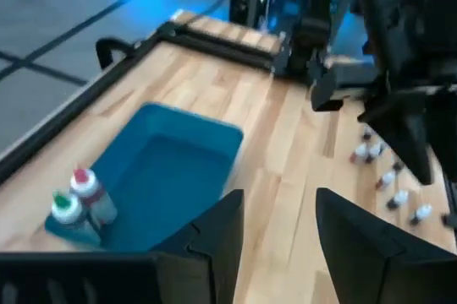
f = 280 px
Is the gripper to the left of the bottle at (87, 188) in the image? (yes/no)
no
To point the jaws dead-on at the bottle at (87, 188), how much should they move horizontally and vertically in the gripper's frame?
left 0.218 m, then down 0.097 m
